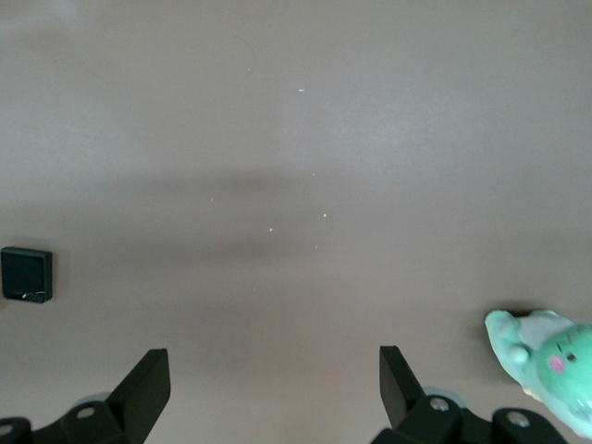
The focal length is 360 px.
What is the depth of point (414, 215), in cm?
52.0
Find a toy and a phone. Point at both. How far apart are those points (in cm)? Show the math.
Toy: at (547, 356), depth ≈ 41.0 cm
Phone: at (28, 275), depth ≈ 56.0 cm
Offset across the image ≈ 71.9 cm
Depth offset = 56.0 − 41.0 = 15.0 cm
Straight-line distance = √(offset across the image² + depth offset²) = √(71.9² + 15.0²) = 73.4 cm
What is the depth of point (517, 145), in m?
0.491
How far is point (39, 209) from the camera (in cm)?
55.3
